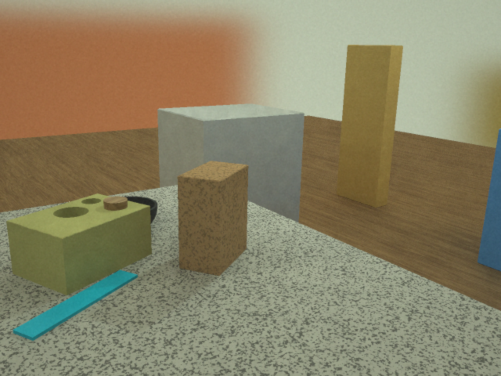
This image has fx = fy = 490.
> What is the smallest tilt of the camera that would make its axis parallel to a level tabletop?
16°.
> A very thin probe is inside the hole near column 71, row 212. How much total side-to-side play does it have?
3.5 cm.
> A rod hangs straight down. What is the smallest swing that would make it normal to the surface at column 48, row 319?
0°.
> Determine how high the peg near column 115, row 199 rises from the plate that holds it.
0.8 cm.
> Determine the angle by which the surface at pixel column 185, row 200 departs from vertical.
0°.
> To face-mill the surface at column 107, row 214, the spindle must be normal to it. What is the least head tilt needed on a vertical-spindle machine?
1°.
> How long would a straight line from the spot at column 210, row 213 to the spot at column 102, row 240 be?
10.9 cm.
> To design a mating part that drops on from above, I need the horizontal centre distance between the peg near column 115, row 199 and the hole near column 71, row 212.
4.5 cm.
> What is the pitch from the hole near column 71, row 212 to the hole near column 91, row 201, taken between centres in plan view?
3.9 cm.
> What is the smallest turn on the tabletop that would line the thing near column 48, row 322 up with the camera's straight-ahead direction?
26°.
